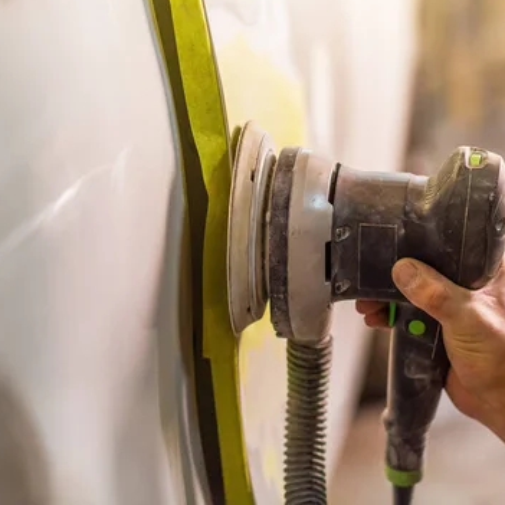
> Estimate how far from the lens the point at (475,373) is. In cm, please. Reply in plain English.
The depth is 101.8 centimetres.
> If I'm looking through this camera, how far away is the sander handle at (463,264), in cm? Reply in plain English.
The sander handle at (463,264) sits about 90.0 centimetres away.
> How far is the sanding disc at (249,226) to the sander handle at (463,264), in cm? Reply in plain English.
About 15.2 centimetres apart.
> How far from the camera would you say the sanding disc is, in cm? Reply in plain English.
The camera is 91.0 centimetres from the sanding disc.
> How far away from the viewer does the point at (69,65) sit, in cm? Reply in plain English.
Its depth is about 77.9 centimetres.
> How far is the point at (311,394) from where the picture was taken, in cm? Reply in plain English.
It's roughly 102.3 centimetres from the lens.
